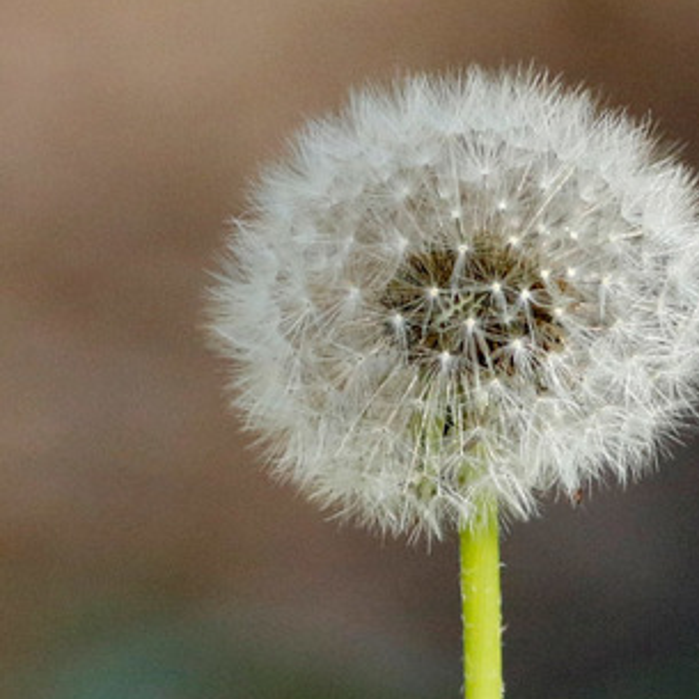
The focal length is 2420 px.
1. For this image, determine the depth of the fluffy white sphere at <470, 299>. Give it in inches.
~7.9 inches
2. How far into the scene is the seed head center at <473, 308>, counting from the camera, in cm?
~20.0 centimetres
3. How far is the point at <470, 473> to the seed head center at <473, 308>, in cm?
~1.4 centimetres
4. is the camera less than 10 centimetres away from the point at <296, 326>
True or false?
False
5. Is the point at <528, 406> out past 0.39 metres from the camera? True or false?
False
